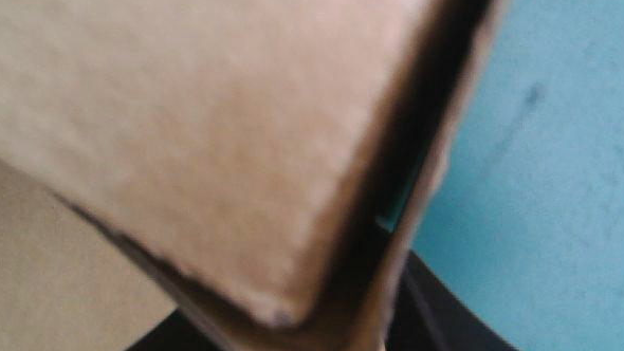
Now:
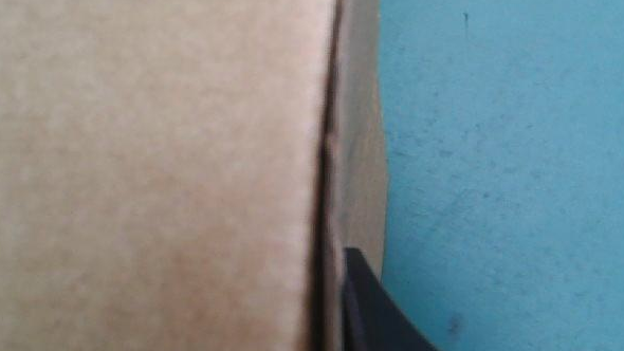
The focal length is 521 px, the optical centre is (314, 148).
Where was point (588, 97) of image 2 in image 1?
out of view
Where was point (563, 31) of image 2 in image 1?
out of view
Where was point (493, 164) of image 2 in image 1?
out of view
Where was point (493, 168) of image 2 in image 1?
out of view
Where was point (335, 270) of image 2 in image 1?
on the gripper
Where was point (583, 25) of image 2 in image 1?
out of view
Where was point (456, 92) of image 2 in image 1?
out of view
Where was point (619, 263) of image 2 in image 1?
out of view
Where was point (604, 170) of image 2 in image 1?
out of view
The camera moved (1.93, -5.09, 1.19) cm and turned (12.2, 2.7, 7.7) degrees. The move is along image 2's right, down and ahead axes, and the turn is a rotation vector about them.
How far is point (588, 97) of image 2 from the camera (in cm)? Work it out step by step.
Match in image 1: out of view, so can't triangulate
Estimated depth ≈ 22.9 cm
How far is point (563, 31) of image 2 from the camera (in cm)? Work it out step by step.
Match in image 1: out of view, so can't triangulate
Estimated depth ≈ 23.6 cm
